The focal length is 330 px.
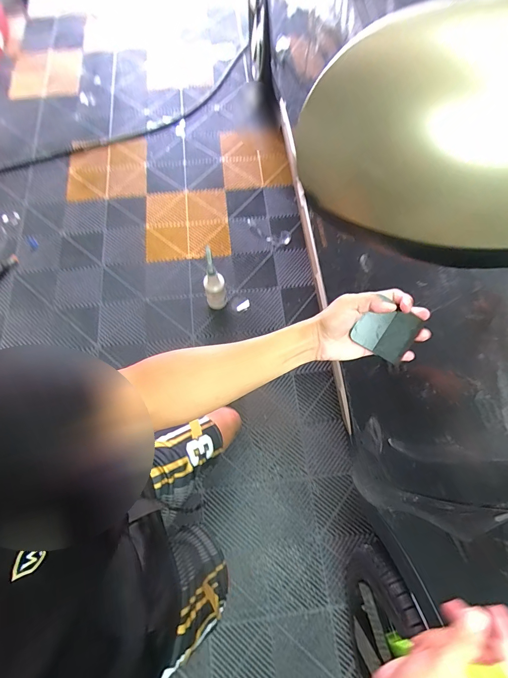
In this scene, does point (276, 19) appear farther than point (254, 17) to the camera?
No

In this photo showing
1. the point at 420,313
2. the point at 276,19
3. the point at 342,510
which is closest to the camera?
the point at 420,313

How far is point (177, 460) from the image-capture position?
55.2cm

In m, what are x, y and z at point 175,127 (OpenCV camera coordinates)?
(-0.492, -1.332, 2.076)

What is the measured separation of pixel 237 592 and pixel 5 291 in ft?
5.376

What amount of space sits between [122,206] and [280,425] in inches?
57.67

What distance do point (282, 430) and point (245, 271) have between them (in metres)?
0.760

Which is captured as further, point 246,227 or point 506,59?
point 246,227

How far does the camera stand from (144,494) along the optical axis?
0.479 m

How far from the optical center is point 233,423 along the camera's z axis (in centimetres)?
79.4

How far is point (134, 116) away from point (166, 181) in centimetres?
56.0

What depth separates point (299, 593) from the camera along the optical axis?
45.54 inches

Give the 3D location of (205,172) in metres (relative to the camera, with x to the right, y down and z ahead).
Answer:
(-0.290, -0.984, 1.956)

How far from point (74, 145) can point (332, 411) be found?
7.241 ft

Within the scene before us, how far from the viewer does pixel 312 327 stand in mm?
393

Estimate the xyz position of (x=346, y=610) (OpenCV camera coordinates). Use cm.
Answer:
(31.7, 93.3, 113.5)

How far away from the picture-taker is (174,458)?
55.3 cm

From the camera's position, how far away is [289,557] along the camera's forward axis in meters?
1.193

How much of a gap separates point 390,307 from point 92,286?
5.034 ft

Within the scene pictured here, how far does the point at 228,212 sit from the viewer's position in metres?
1.786

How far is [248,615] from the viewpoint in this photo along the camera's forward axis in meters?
1.128

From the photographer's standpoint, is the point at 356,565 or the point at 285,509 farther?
the point at 285,509

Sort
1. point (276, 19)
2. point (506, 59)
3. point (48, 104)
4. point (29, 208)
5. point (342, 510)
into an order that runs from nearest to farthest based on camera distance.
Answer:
point (506, 59) < point (342, 510) < point (276, 19) < point (29, 208) < point (48, 104)
